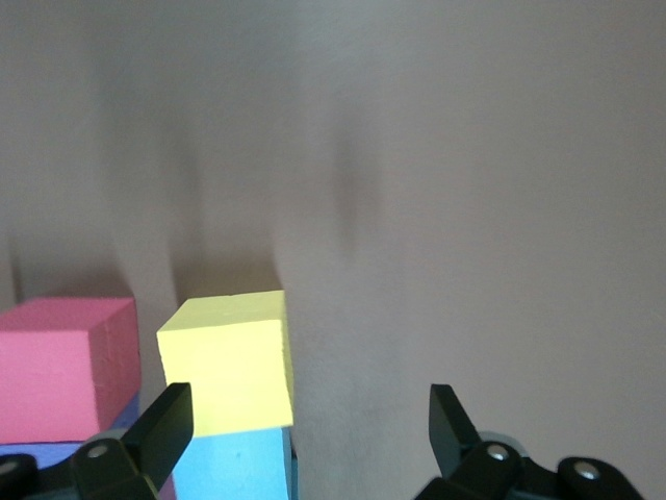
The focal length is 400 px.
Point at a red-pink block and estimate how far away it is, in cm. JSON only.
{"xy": [70, 370], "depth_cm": 19.8}
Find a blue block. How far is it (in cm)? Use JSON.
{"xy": [241, 466], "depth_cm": 20.7}
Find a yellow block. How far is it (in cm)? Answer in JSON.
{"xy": [223, 344], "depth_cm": 18.8}
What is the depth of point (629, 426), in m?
0.307
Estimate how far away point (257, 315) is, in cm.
20.1
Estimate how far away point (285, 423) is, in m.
0.199
